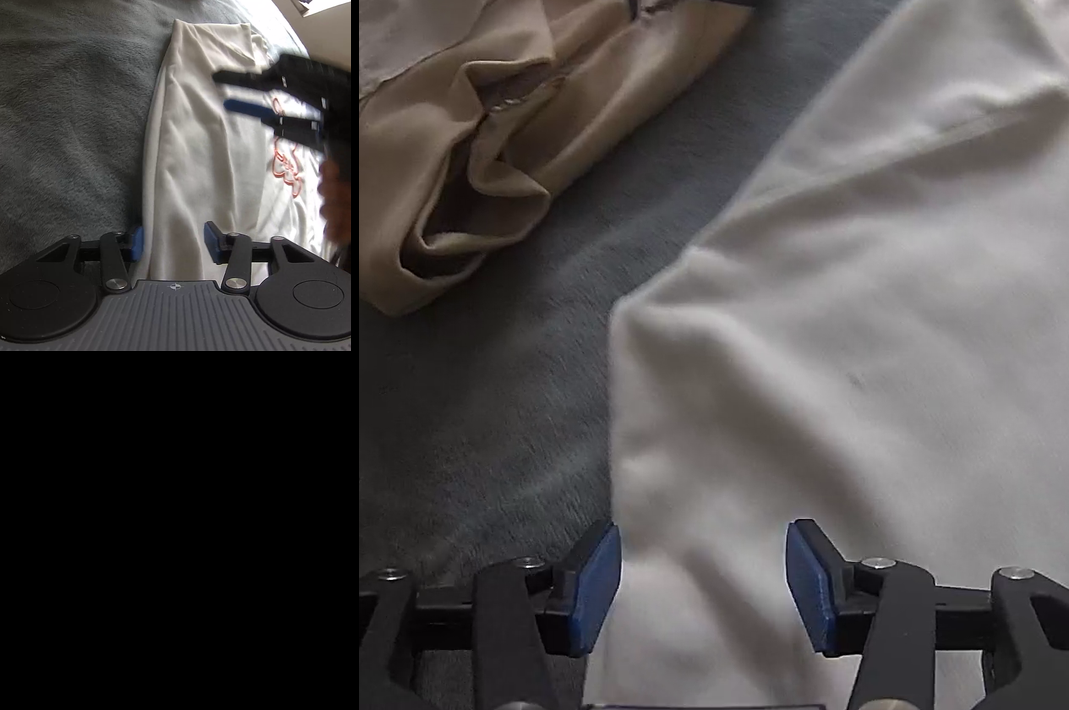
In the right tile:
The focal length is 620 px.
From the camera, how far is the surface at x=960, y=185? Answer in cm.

19.5 centimeters.

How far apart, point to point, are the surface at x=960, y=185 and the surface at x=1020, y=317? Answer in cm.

5.4 centimeters.

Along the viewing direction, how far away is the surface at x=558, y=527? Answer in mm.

224 millimeters.

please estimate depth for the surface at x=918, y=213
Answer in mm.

198 millimeters.

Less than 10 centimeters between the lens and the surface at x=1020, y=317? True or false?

False.

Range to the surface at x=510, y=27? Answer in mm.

305 millimeters.

